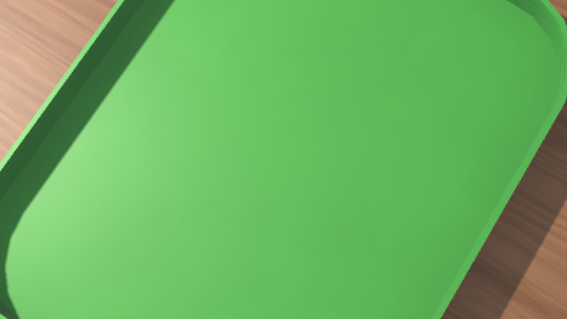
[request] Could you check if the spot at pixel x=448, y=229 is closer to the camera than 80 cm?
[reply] Yes.
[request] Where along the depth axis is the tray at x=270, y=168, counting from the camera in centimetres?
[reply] 37.7
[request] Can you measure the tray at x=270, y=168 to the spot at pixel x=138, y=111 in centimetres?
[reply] 8.2
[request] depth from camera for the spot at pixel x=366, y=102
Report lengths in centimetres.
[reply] 38.3
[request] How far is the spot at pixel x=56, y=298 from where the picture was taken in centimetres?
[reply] 36.7
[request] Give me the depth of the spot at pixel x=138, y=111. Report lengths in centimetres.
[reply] 39.4
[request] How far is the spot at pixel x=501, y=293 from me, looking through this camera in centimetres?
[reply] 35.1
